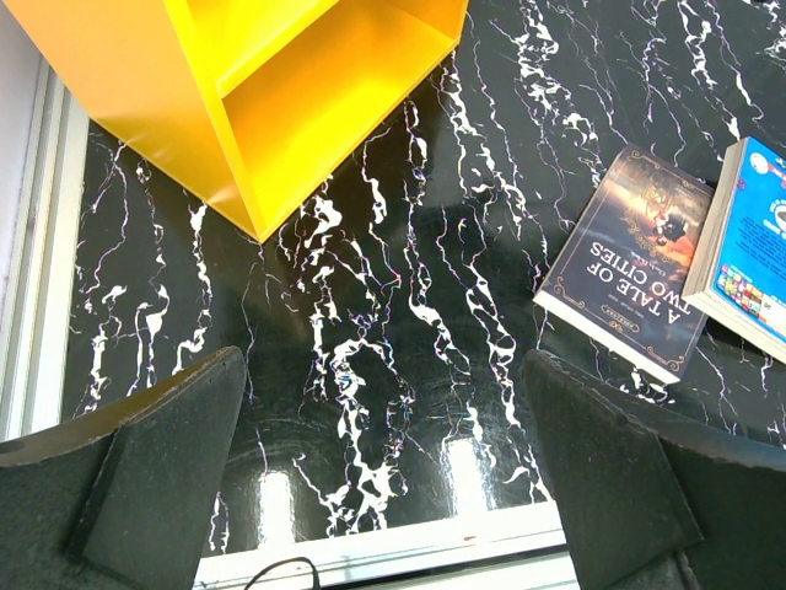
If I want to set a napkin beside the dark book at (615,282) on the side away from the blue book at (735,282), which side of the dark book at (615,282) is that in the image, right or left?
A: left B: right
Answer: A
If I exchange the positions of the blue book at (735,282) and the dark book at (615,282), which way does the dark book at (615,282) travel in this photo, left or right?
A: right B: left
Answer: A
